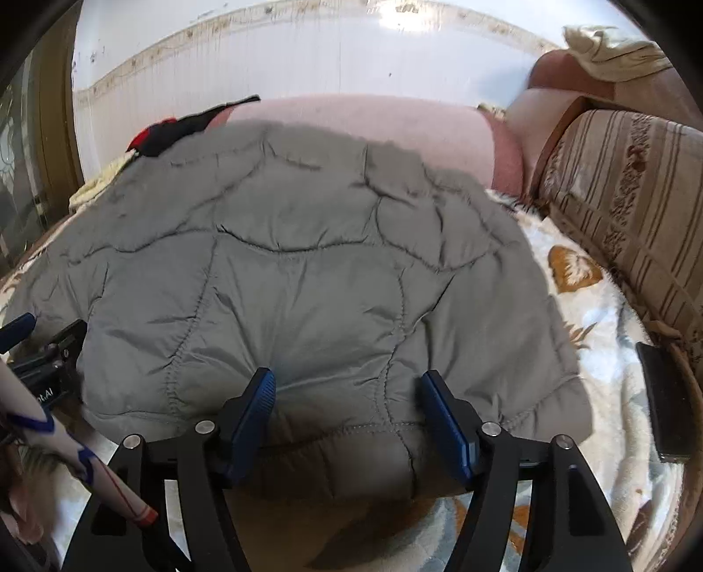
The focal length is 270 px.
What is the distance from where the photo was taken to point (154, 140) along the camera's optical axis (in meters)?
0.588

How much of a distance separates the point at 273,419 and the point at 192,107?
1.066 m

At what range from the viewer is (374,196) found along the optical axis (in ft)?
0.566

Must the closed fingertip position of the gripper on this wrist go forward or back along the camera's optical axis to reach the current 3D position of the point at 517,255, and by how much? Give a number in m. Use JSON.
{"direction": "forward", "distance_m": 0.032}

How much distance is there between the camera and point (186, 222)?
0.135m

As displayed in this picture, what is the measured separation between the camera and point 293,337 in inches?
4.60

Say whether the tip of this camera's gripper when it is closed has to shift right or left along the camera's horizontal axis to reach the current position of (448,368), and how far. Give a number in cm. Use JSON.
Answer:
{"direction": "right", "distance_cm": 4.4}

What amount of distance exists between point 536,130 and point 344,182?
667 mm

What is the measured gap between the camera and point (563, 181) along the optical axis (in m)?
0.404

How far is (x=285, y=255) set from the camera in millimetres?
134

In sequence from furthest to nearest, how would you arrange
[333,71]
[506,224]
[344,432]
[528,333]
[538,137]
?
[333,71] → [538,137] → [506,224] → [528,333] → [344,432]

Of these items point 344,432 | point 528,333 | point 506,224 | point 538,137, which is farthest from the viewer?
point 538,137

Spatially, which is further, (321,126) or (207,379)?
(321,126)

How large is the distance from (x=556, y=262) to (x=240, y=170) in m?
0.410

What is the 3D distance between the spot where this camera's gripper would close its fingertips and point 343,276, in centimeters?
5.0

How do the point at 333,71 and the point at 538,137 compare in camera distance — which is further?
the point at 333,71

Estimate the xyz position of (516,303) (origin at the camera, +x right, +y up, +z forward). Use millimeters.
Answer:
(96, 0, 131)

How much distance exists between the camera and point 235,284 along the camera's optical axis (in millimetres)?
123

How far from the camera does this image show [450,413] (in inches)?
3.14

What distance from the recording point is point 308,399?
0.105m

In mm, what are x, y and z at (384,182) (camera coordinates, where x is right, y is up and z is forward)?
(29, 93, 194)

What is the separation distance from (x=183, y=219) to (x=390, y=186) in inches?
5.80

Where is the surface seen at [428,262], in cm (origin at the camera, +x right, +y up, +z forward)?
(4.6, 2.3, 14.7)

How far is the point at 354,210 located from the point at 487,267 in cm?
8.9

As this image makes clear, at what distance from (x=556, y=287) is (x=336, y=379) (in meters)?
0.312

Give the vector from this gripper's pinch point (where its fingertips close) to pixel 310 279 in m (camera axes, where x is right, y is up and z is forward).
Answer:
(-0.019, 0.048, 0.001)

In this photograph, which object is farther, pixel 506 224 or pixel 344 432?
pixel 506 224
